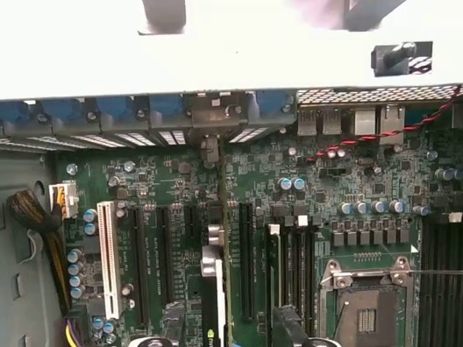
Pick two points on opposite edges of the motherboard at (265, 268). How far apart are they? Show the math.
Physical span ≈ 27.7 cm
Edge pixels: (72, 288), (430, 251)
Apparent span = sqrt((430 - 72)^2 + (288 - 251)^2) = 360 px
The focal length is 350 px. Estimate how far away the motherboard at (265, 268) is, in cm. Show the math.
Depth = focal length * physical span / apparent span = 350 * 27.7 / 360 = 26.9 cm
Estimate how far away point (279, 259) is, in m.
0.233
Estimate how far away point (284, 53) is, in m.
0.104
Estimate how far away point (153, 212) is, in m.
0.258
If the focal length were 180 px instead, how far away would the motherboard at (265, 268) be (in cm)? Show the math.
Depth = focal length * physical span / apparent span = 180 * 27.7 / 360 = 13.8 cm
